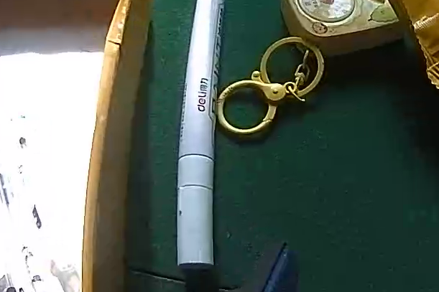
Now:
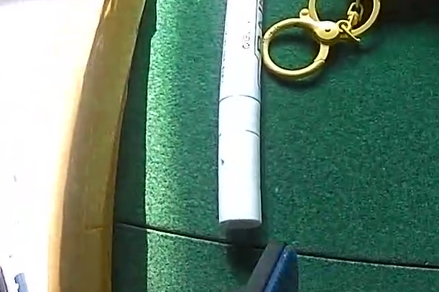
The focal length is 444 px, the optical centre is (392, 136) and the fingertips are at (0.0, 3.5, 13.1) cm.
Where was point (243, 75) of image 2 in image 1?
[197, 135]
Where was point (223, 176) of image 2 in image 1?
[181, 225]
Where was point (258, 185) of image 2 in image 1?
[210, 232]
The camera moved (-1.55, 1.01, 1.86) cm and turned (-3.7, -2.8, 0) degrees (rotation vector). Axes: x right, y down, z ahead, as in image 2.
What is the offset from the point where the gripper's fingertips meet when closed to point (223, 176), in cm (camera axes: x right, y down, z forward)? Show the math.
Match in image 1: (181, 225)
Lens distortion: too large to triangulate
Estimated depth ≈ 13.3 cm
Right of the camera ≈ -5.3 cm
Down from the camera ≈ 1.3 cm
Offset = (right, down, depth) - fingertips = (-5.3, 1.3, 13.3) - (0.0, 3.5, 13.1) = (-5.3, -2.2, 0.2) cm
Between the fingers? no
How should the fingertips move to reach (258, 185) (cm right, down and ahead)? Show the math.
Match in image 1: (210, 232)
Lens distortion: too large to triangulate
Estimated depth ≈ 13.7 cm
Right of the camera ≈ -4.3 cm
Down from the camera ≈ 1.6 cm
Offset = (right, down, depth) - fingertips = (-4.3, 1.6, 13.7) - (0.0, 3.5, 13.1) = (-4.3, -1.9, 0.6) cm
Between the fingers? maybe
